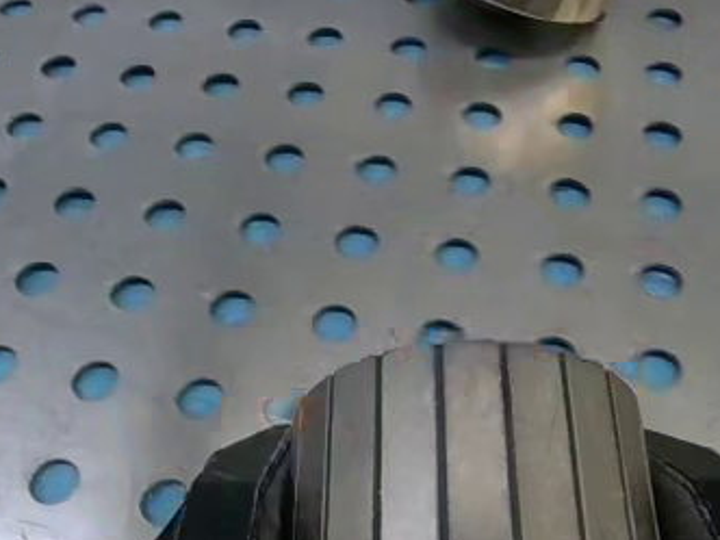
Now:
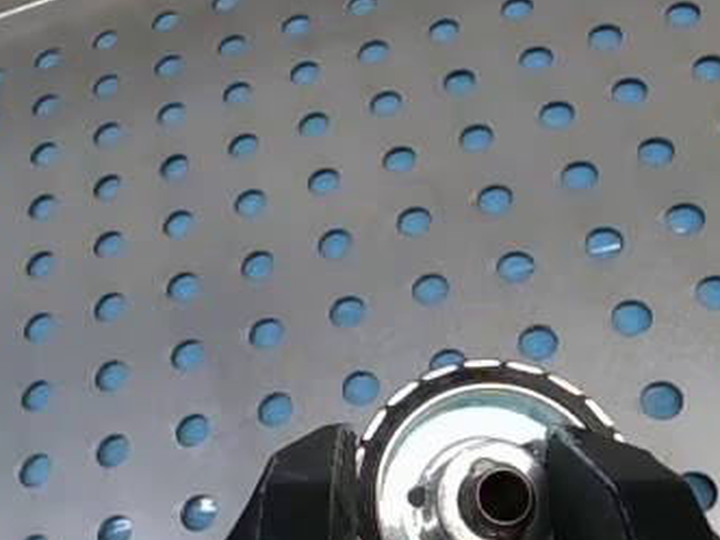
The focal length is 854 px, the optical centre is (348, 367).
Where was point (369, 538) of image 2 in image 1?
on the gripper
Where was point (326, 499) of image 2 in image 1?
on the gripper
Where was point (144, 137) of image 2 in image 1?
out of view
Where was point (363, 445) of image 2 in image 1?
on the gripper
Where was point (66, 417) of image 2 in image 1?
out of view
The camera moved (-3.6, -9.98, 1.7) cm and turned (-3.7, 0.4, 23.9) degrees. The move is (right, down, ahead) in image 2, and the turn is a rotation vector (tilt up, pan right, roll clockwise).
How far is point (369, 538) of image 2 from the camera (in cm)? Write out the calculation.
Same point in image 1: it moves with the camera, so can't triangulate
Depth by eye ≈ 10.0 cm
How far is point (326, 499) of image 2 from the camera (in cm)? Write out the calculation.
Same point in image 1: it moves with the camera, so can't triangulate
Depth by eye ≈ 7.8 cm
